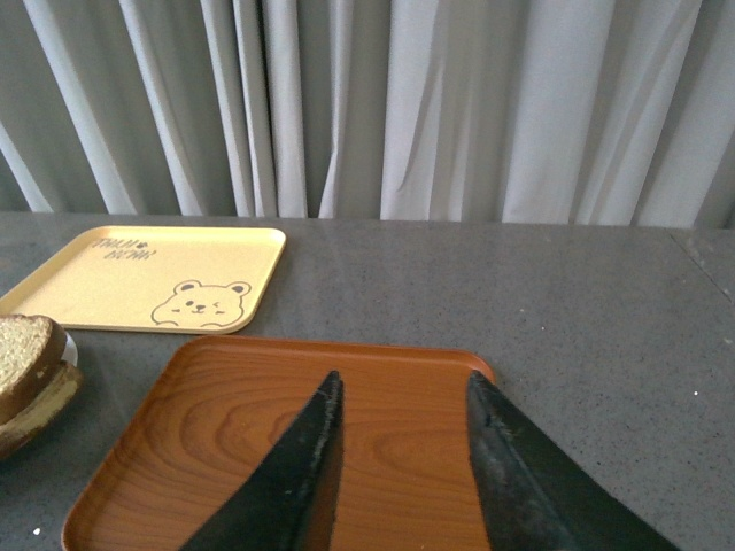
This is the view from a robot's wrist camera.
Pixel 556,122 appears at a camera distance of 57.3cm.
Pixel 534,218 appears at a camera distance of 66.2cm.
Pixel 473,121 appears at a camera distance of 60.3cm.
